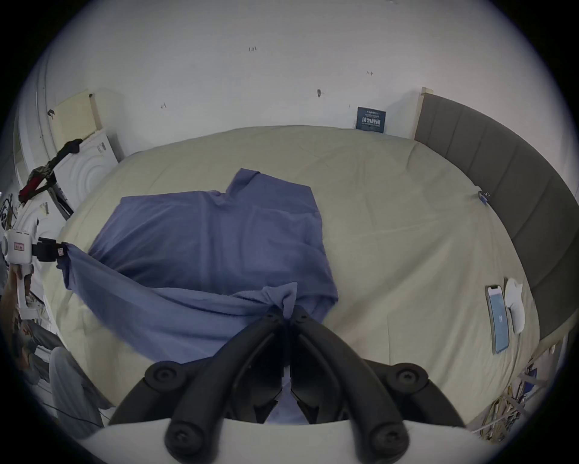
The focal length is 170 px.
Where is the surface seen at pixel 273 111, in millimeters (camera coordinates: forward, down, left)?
(800, -673, 87)

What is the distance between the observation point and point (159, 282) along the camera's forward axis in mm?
222

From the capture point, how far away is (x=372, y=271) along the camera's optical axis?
233 mm

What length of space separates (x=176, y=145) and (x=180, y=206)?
0.713 metres

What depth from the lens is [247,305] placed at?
154 mm

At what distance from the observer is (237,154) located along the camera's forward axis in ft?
1.727

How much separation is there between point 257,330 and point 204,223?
27.2 centimetres

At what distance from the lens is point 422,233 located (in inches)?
10.62

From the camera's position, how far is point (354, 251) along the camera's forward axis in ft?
0.849

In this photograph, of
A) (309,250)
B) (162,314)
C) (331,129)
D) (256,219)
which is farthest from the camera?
(331,129)

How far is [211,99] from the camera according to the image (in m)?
0.730

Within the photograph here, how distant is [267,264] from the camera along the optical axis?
244 mm

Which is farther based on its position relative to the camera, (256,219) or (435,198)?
(435,198)

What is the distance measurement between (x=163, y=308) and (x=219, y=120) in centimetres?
105.0

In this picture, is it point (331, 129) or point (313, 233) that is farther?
point (331, 129)

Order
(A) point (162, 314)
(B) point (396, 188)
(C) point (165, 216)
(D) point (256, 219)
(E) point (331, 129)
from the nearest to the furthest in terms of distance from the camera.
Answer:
(A) point (162, 314), (D) point (256, 219), (C) point (165, 216), (B) point (396, 188), (E) point (331, 129)

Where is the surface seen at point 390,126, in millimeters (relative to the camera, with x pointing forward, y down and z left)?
(785, -634, -609)

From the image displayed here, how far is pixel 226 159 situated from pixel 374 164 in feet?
1.510

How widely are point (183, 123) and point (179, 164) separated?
0.599 metres

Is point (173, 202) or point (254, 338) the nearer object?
point (254, 338)

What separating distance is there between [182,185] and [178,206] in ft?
0.364

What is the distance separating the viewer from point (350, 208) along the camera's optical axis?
0.321 m

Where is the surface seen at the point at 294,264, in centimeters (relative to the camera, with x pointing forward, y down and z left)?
(24.3, 4.5, -0.7)
